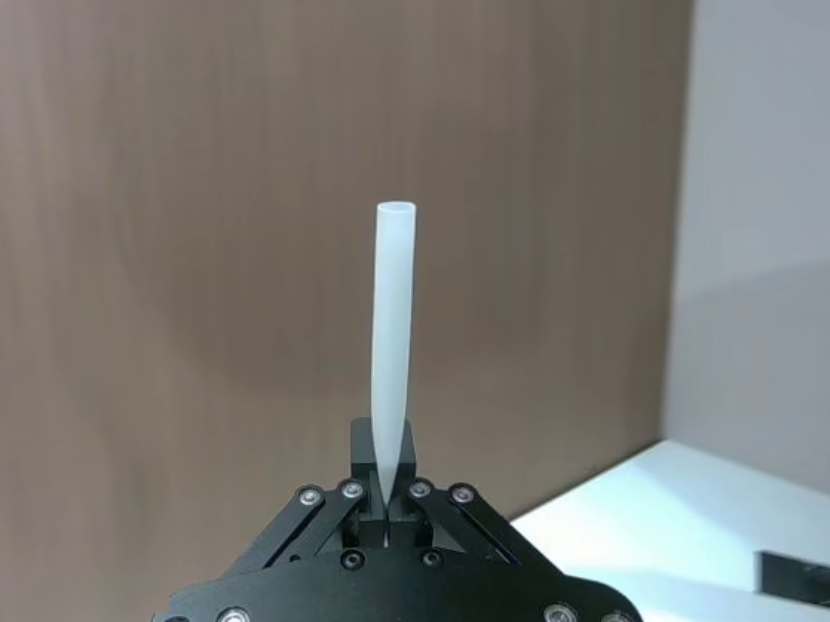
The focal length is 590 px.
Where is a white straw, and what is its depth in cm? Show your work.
Pixel: (394, 215)
Edge pixels: (384, 497), (396, 202)
Size in the image = √((396 - 384)² + (497 - 202)²) = 295 px
Real size ≈ 8.0 cm
Depth = focal length · real size / size in the image = 590 · 8.0 / 295 = 16.0 cm
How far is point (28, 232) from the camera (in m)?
0.321
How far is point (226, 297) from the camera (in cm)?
40.2
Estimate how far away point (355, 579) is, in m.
0.129
